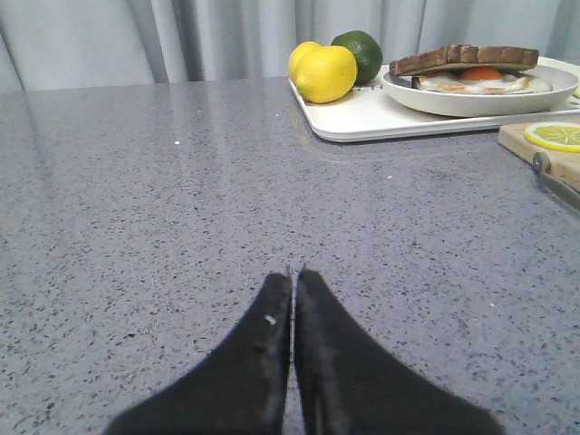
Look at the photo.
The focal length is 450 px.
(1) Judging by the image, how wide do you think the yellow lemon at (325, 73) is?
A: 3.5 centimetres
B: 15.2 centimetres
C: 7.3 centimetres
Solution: C: 7.3 centimetres
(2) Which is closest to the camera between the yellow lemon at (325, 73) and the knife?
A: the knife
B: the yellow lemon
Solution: A: the knife
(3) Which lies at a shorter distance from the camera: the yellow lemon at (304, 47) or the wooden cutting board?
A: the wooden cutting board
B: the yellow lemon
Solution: A: the wooden cutting board
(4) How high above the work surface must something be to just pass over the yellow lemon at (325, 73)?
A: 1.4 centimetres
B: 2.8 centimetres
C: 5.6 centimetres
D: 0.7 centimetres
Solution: C: 5.6 centimetres
